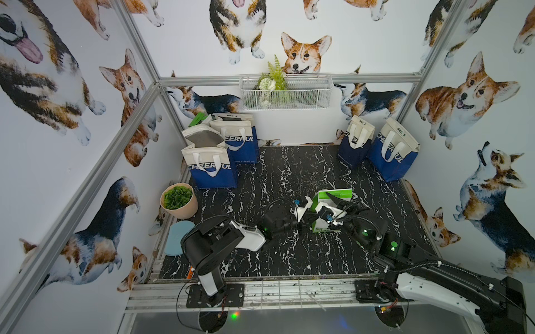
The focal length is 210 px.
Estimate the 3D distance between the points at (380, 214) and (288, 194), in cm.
43.4
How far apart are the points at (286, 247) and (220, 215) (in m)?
0.446
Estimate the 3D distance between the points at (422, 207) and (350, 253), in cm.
45.3
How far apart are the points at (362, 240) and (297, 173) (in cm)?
57.4
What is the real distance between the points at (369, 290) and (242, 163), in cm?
81.2
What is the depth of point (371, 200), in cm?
100.9
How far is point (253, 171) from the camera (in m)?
1.127
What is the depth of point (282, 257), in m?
0.840
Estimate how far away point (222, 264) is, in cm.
82.4
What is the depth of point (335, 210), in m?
0.606
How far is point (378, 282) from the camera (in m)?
0.677
